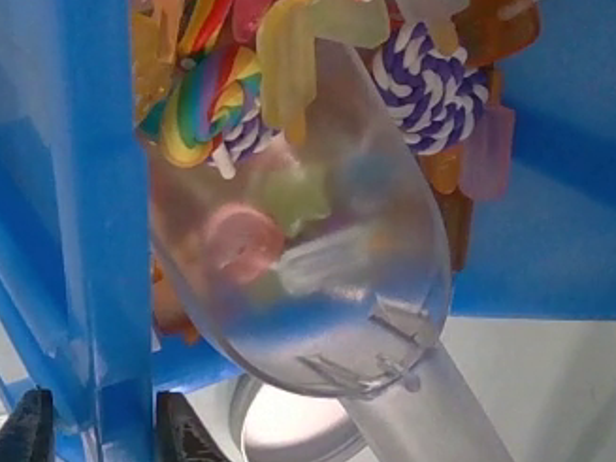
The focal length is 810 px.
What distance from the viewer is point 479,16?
202 mm

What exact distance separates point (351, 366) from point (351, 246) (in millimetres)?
25

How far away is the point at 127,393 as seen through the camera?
12.8 cm

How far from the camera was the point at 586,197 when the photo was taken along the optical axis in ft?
0.728

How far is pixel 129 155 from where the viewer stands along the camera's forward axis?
0.108m

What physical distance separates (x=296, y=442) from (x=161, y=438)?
0.241m

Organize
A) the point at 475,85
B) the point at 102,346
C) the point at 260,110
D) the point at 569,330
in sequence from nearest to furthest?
1. the point at 102,346
2. the point at 260,110
3. the point at 475,85
4. the point at 569,330

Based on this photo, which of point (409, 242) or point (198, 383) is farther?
point (198, 383)

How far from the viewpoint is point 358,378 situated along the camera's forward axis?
17.4 cm

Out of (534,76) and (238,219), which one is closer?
(238,219)

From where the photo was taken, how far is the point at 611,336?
18.51 inches

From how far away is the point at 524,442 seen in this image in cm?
47.9

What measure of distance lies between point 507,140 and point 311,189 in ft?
0.275

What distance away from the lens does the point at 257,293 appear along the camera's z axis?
0.539 ft

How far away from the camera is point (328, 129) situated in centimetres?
17.1

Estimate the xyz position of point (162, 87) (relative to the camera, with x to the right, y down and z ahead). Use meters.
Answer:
(-0.028, -0.027, 0.156)

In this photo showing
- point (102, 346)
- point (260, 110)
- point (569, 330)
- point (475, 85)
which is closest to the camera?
point (102, 346)

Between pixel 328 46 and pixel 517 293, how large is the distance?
0.109 metres

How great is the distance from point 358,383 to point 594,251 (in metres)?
0.082

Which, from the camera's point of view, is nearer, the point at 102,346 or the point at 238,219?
the point at 102,346

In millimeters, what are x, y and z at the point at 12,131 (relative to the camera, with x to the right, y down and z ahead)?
(-64, -22, 170)

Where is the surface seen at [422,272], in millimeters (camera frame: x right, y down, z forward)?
(23, 9, 177)
